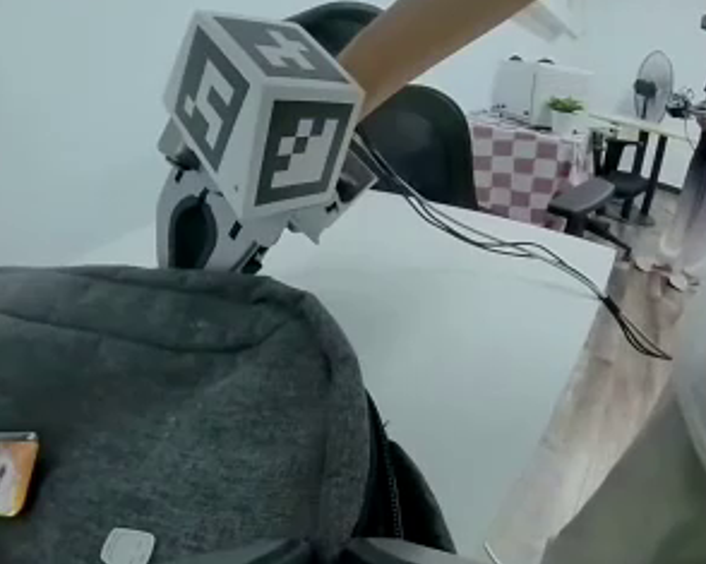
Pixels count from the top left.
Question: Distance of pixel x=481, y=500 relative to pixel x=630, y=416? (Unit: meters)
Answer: 1.308 m

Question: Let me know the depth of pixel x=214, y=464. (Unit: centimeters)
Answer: 12.7 cm

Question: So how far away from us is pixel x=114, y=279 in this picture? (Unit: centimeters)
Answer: 19.7 cm

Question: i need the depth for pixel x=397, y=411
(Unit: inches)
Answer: 7.7 in

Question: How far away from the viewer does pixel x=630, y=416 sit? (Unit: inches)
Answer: 40.7 in

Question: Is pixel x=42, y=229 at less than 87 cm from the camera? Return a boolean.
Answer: true

